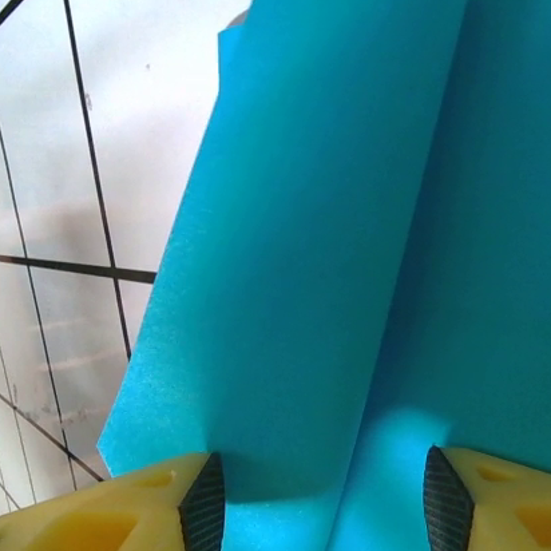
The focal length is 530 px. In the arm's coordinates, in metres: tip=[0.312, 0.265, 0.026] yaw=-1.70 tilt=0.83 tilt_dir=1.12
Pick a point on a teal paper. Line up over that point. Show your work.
Teal paper: at (253, 363)
Going straight down, the gripper lands at: (338, 470)
Offset right in the image ≈ -0.012 m
Offset up in the image ≈ 0.020 m
Image right, in the arm's axes = (cos(yaw), sin(yaw)) = (cos(-1.70), sin(-1.70)) = (-0.129, -0.992)
Image up, in the arm's axes = (-sin(yaw), cos(yaw)) = (0.992, -0.129)
Move = offset right × image right + offset up × image up = -0.012 × (-0.129, -0.992) + 0.020 × (0.992, -0.129) = (0.021, 0.009) m
Goal = tip + move = (0.312, 0.265) + (0.021, 0.009) = (0.333, 0.274) m
Distance to move = √(0.021² + 0.009²) = 0.023 m
Lined up before the move (within 0.02 m)? 0.023 ≥ 0.02, so no
